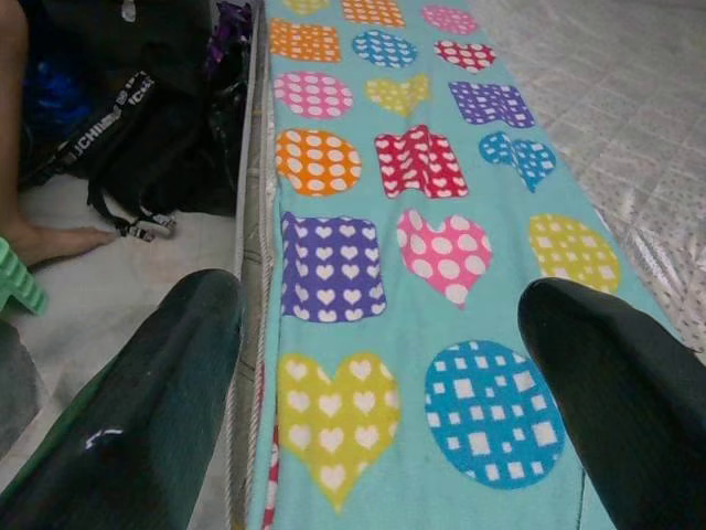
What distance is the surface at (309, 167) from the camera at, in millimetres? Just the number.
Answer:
403
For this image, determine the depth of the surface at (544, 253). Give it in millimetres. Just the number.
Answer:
380
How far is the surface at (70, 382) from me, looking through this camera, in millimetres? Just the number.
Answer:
542
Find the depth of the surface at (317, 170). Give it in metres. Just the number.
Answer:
0.403
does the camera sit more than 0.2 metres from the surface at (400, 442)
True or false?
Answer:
true
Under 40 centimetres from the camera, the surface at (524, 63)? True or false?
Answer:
false
